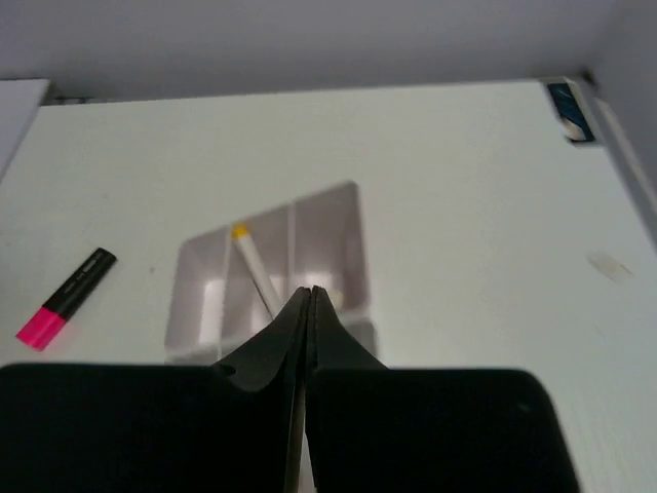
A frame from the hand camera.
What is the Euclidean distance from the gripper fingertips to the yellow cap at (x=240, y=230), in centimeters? 16.6 centimeters.
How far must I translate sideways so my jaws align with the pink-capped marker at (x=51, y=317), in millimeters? 243 millimeters left.
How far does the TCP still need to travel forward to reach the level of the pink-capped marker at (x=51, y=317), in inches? 3.8 inches.
